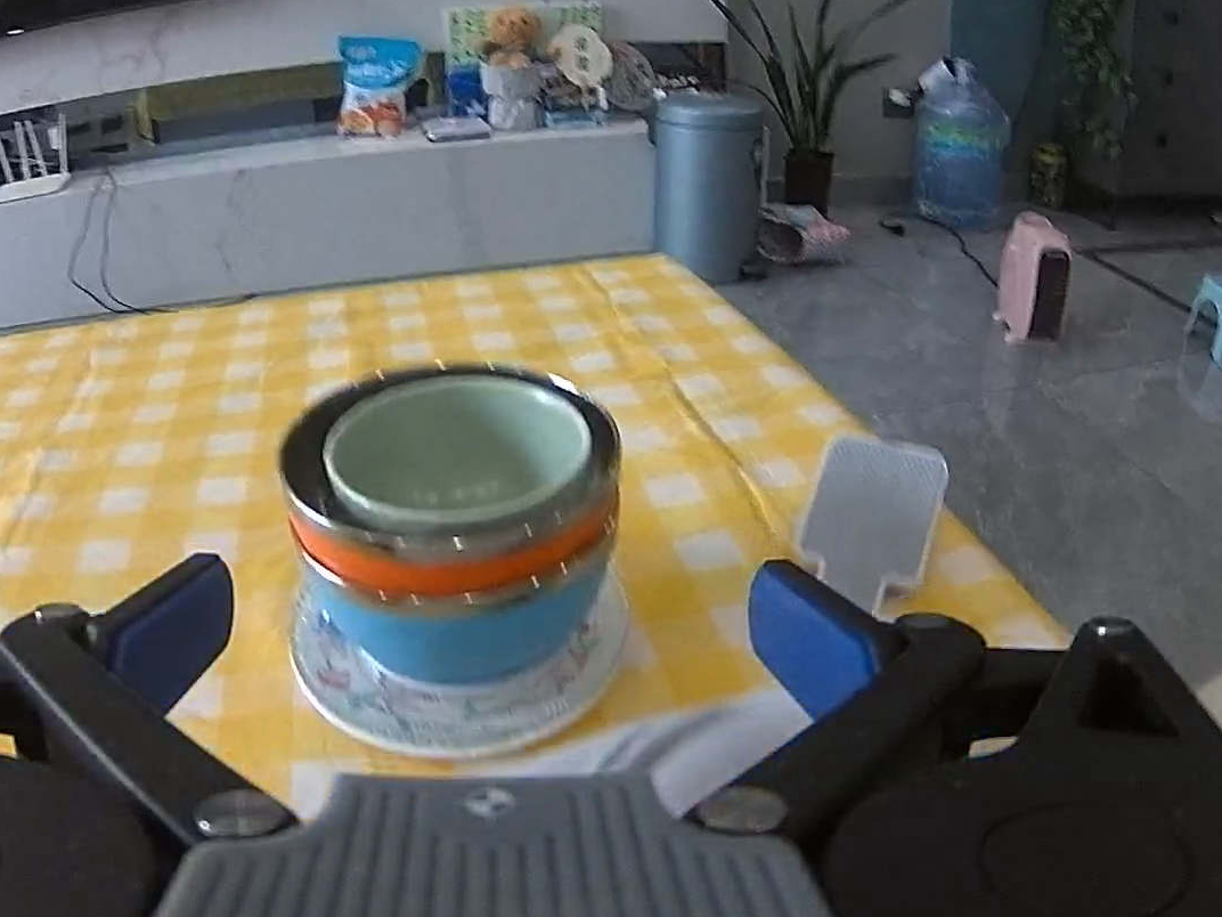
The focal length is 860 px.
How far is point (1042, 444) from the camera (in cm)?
109.9
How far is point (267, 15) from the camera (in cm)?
180.4
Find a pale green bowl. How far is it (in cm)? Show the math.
Position in the image: (453, 452)
Opposite edges: (326, 469), (589, 435)
Size in the image = √((589 - 326)² + (469 - 435)²) = 265 px
True size ≈ 8.9 cm
Distance = focal length × true size / size in the image = 860 × 8.9 / 265 = 28.9 cm
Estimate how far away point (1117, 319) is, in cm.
147.2
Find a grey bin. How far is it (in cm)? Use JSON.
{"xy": [713, 163], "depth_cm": 165.1}
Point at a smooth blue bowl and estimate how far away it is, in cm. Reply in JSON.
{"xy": [447, 642], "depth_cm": 27.6}
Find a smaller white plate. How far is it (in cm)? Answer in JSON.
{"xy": [396, 714], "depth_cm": 29.0}
